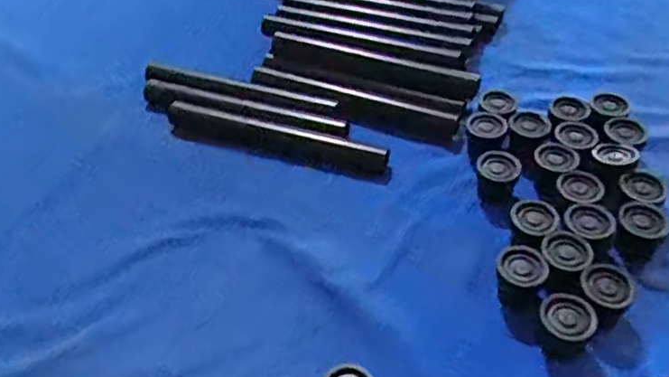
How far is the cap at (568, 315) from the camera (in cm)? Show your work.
Edges: (539, 319), (598, 319)
True size ≈ 4.1 cm
Apparent size = 598 − 539 = 59 px
Focal length ≈ 650 px
Depth = focal length × true size / apparent size = 650 × 4.1 / 59 = 45.2 cm
